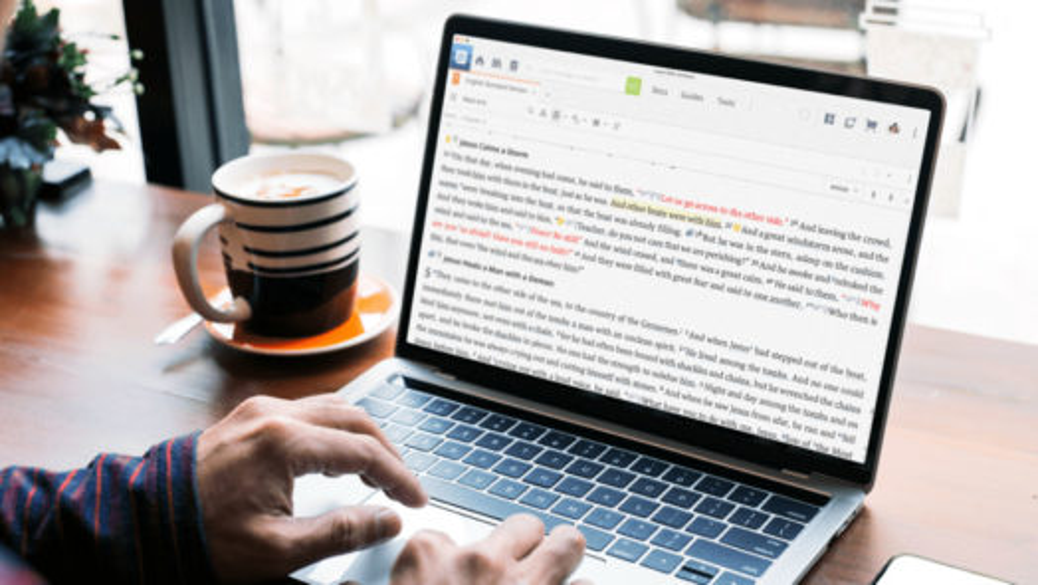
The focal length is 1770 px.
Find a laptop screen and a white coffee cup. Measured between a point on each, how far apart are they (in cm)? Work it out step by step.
Laptop screen: at (668, 238), depth ≈ 99.4 cm
White coffee cup: at (278, 244), depth ≈ 109.2 cm
Gap across the image ≈ 23.3 cm
Depth gap = 109.2 - 99.4 = 9.8 cm
Straight-line distance = √(gap across the image² + depth gap²) = √(23.3² + 9.8²) = 25.3 cm
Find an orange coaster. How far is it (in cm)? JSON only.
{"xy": [339, 338], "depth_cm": 112.9}
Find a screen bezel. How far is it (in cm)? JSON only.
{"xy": [630, 409], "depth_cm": 101.1}
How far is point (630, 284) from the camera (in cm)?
100.5
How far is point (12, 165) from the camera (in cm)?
124.2
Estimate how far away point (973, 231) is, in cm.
126.9
